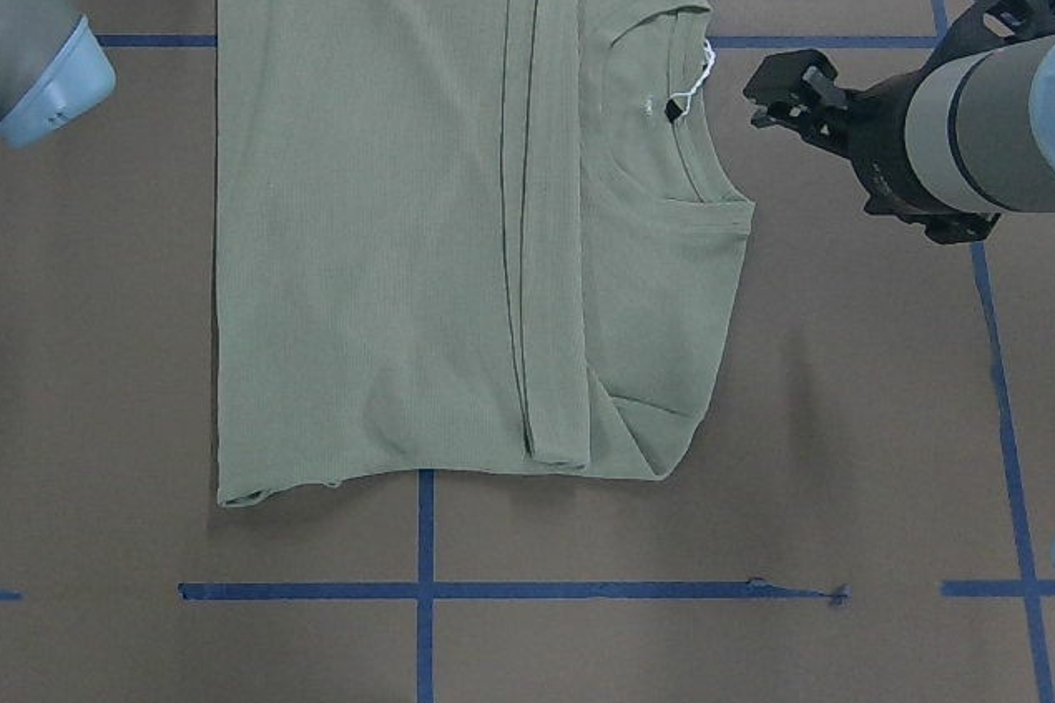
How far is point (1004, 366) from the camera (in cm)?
81.4
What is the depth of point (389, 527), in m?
0.77
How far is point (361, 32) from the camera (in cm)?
89.0
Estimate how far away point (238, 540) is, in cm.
76.6
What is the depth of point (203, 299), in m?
0.82
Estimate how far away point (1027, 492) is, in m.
0.79
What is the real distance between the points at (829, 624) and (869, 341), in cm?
19.3
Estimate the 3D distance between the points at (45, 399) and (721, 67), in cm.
54.9
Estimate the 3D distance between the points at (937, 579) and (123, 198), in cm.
62.0
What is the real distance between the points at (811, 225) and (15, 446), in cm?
58.2
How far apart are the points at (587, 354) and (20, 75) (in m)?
0.41
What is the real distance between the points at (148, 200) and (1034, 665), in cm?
67.4
